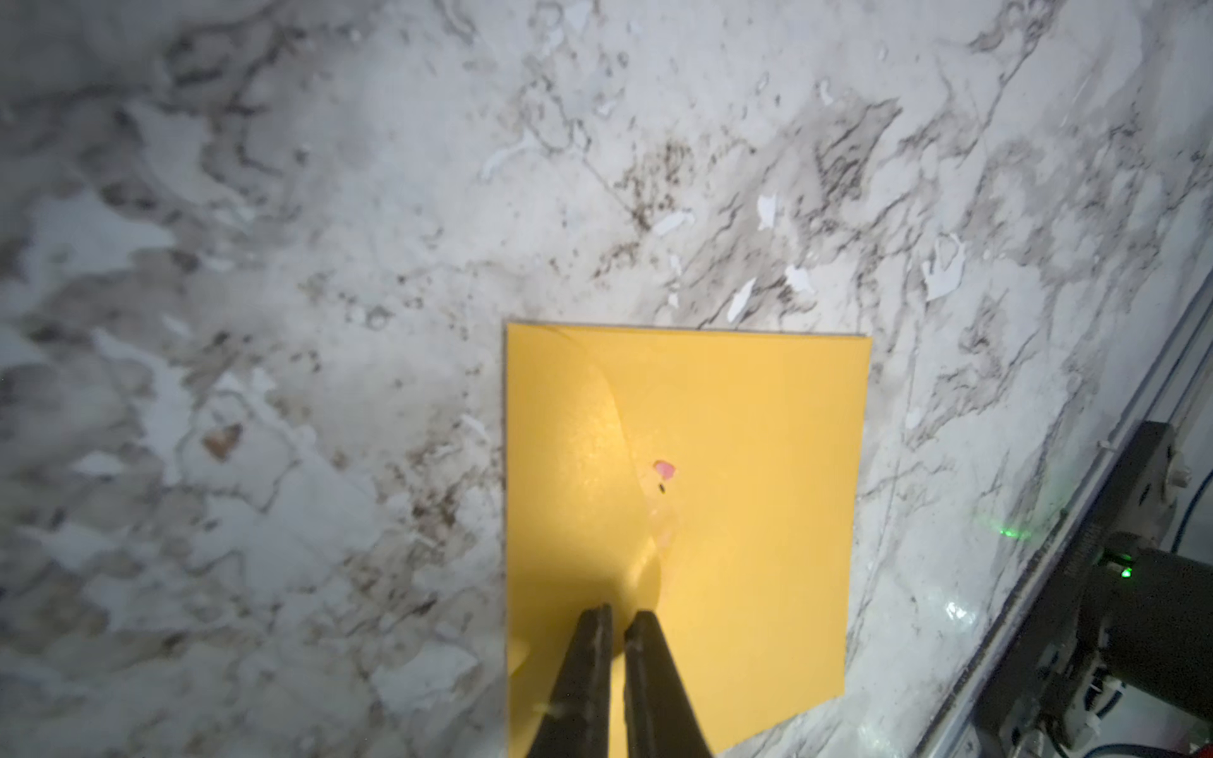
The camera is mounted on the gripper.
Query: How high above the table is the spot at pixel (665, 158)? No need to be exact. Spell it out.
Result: zero millimetres
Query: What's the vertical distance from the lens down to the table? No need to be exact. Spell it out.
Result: seventy-seven millimetres
